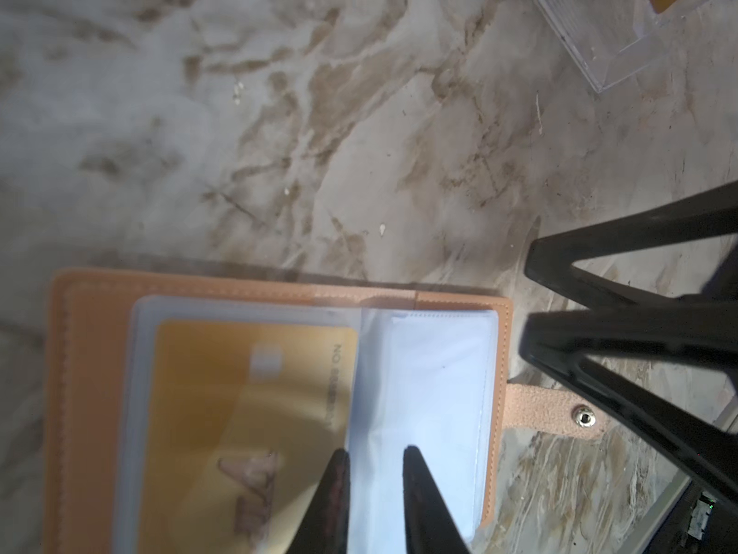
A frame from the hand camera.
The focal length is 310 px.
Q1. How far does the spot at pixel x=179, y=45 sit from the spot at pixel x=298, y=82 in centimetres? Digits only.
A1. 3.1

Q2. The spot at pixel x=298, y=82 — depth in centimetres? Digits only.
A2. 9.9

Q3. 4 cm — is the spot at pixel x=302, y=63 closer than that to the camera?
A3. no

